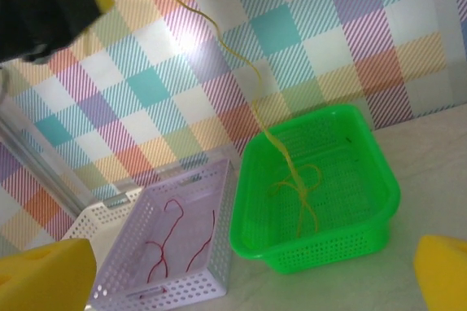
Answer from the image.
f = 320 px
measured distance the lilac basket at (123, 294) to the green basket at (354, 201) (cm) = 43
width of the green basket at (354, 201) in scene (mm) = 265
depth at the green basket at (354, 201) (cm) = 58
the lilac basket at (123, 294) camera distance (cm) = 53
